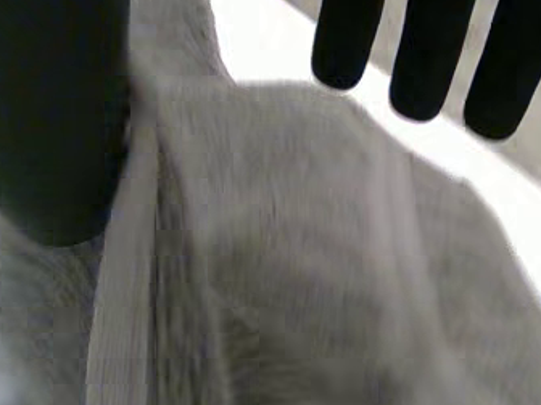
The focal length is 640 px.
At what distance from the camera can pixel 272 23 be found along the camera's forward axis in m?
0.550

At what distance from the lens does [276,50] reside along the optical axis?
0.488 meters

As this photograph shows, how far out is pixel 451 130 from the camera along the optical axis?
568 mm

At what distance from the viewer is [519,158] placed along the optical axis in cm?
58.1

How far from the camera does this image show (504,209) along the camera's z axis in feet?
1.502

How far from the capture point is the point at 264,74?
0.429 m

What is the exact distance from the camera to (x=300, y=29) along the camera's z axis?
22.97 inches
